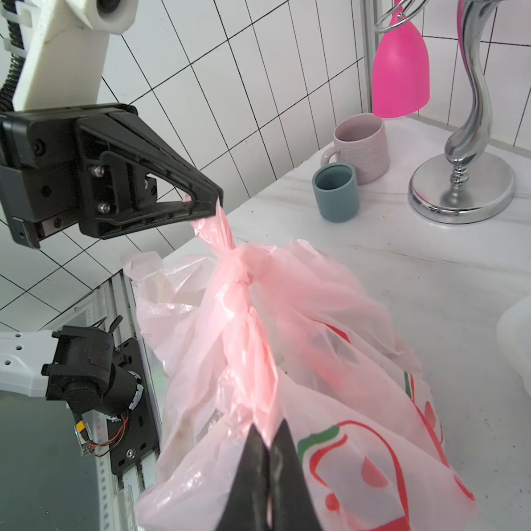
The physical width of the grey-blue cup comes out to 7.3 centimeters.
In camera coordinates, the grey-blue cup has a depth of 54.6 centimeters.
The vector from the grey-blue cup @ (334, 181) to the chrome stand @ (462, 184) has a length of 20.3 centimeters.
